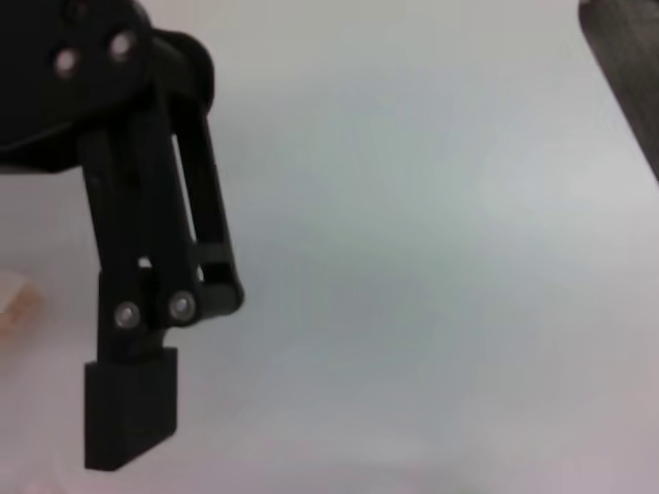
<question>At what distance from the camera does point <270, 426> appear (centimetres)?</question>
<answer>Roughly 22.0 centimetres</answer>
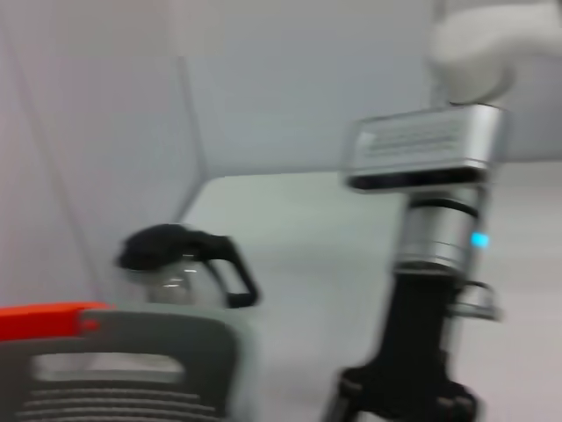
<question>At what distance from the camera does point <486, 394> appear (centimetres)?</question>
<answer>Roughly 48.6 centimetres</answer>
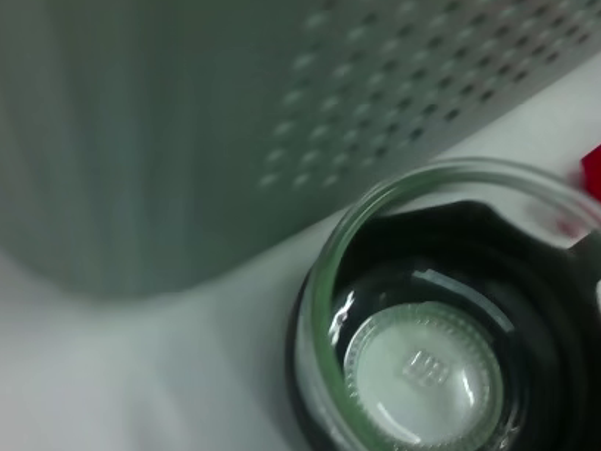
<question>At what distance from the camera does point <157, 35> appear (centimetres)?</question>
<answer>Roughly 11.2 centimetres</answer>
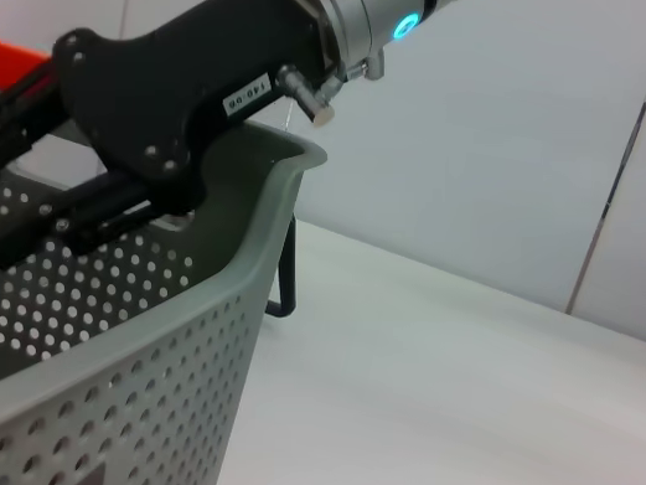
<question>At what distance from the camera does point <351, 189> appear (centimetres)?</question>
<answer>Roughly 92.8 centimetres</answer>
